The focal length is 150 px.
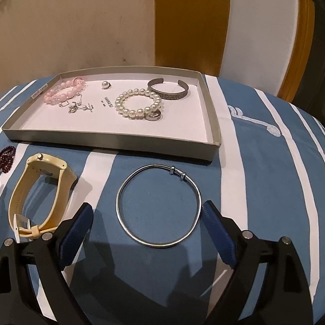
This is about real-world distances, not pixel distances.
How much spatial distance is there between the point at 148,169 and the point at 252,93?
1.008 feet

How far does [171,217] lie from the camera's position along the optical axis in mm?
117

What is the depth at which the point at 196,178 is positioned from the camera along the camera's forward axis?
140 millimetres

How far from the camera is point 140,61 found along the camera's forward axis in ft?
1.11

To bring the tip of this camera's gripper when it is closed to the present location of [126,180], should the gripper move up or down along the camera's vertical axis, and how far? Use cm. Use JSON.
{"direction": "up", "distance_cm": 2.1}

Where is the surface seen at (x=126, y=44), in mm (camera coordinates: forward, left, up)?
(298, 83, 300)

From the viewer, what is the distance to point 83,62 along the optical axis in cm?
33.8

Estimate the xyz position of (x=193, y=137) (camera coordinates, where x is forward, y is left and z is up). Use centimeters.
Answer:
(17.2, -3.6, 2.8)

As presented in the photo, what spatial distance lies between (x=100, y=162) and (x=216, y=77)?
12.64 inches

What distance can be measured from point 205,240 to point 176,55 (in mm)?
369

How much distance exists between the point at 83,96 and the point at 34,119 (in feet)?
0.32

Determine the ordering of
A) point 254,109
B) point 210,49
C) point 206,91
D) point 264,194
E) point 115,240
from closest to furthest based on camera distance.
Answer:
point 115,240, point 264,194, point 206,91, point 254,109, point 210,49

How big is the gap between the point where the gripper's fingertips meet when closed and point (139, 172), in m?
0.03

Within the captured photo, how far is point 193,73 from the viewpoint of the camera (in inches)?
9.59

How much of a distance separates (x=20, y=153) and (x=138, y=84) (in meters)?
0.22

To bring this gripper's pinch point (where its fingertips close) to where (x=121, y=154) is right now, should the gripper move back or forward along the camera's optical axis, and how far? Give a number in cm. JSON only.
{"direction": "forward", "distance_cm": 1.9}

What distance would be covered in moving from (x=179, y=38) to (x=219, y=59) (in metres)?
0.11

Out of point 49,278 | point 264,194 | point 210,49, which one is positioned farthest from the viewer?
point 210,49

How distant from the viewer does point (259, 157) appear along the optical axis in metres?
0.16

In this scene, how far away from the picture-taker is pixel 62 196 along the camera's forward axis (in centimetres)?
10.1

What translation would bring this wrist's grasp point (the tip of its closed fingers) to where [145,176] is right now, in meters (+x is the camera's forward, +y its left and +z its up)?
(0.009, 0.003, 0.024)

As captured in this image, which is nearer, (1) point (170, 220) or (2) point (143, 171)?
(1) point (170, 220)

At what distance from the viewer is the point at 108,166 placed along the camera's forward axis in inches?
5.49

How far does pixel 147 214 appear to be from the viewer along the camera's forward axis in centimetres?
11.7

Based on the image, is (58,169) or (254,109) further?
(254,109)

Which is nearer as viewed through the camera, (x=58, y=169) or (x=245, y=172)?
(x=58, y=169)

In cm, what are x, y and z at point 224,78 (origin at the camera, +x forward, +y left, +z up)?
(33.5, -16.7, 21.6)
